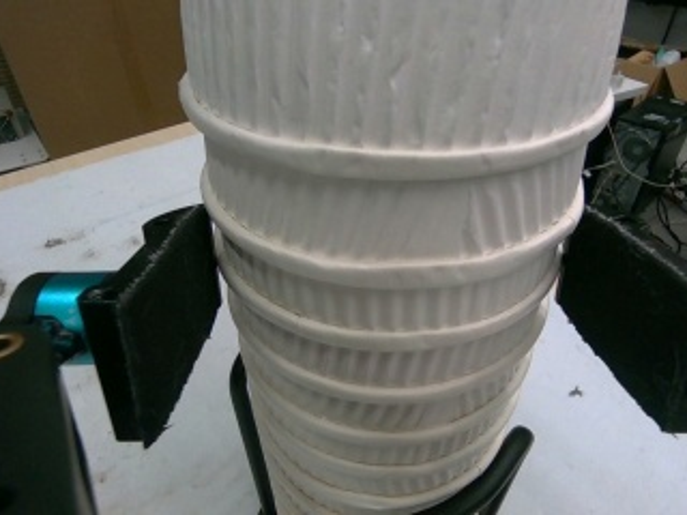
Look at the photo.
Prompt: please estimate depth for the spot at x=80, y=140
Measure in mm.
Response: 1738 millimeters

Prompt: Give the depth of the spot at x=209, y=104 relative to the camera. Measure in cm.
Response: 6.4 centimeters

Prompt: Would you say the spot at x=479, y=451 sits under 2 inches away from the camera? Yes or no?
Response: No

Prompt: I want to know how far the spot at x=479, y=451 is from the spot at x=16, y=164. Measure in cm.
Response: 209.1 centimeters

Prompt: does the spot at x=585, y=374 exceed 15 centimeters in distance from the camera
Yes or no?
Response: Yes

